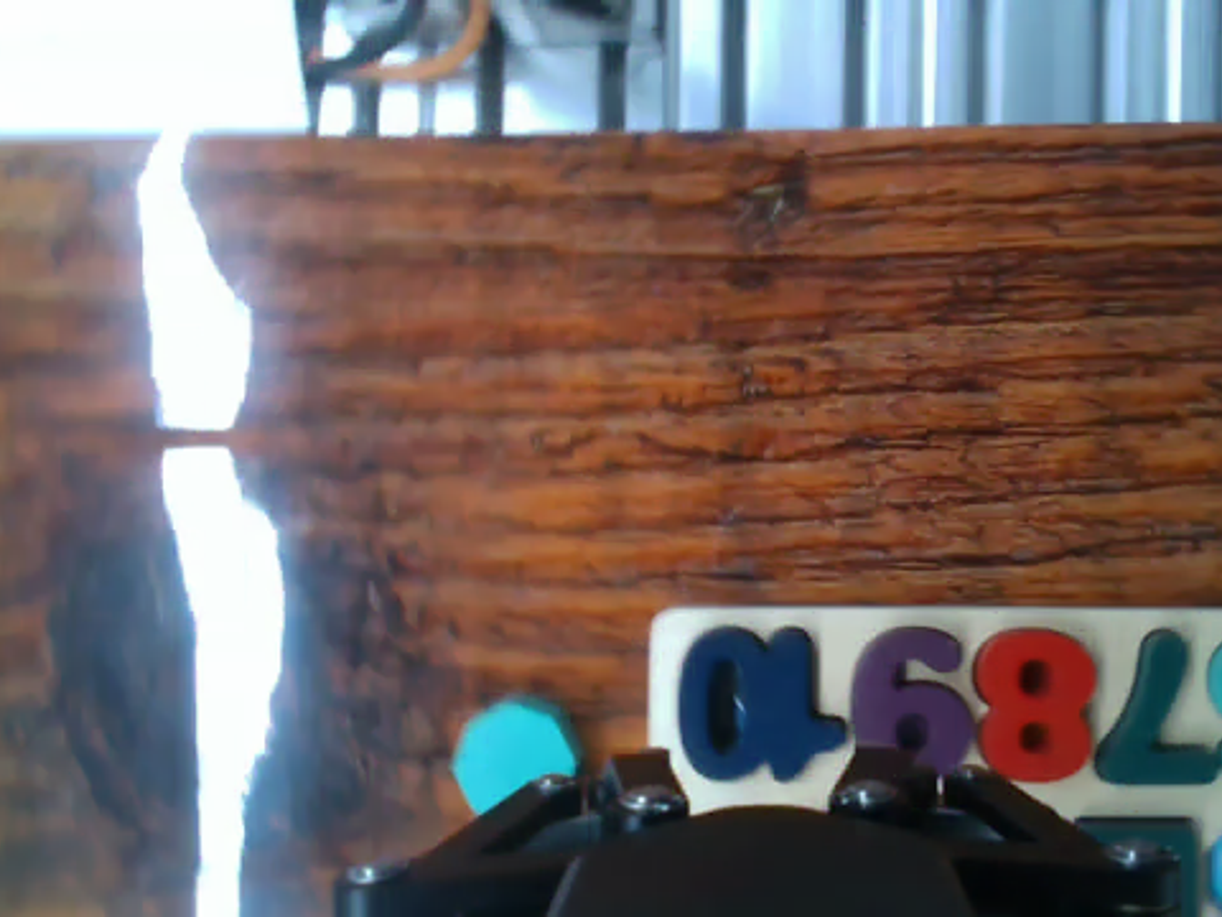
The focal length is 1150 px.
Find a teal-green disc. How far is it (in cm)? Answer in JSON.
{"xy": [510, 750], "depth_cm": 35.8}
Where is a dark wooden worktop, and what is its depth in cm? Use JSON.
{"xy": [800, 383], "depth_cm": 37.2}
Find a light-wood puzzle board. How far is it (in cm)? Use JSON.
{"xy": [1101, 668], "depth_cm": 36.2}
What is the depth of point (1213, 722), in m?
0.360
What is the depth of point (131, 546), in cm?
37.2
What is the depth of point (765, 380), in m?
0.372
